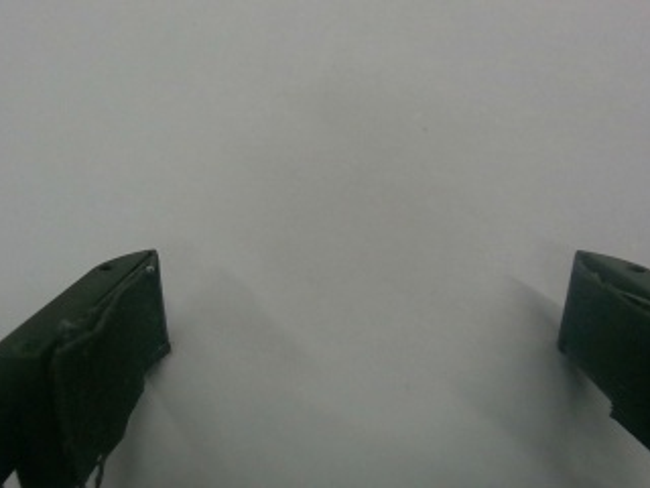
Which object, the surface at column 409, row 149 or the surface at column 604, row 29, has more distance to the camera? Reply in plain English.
The farther one is the surface at column 604, row 29.
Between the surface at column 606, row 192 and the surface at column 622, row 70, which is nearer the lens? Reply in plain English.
Pretty sure it's the surface at column 606, row 192.
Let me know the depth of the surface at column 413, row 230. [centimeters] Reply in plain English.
It's 11.5 centimeters away.
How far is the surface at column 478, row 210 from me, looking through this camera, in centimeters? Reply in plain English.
I'd estimate 11.8 centimeters.
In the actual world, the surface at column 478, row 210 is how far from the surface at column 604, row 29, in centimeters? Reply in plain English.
That's roughly 9.0 centimeters.
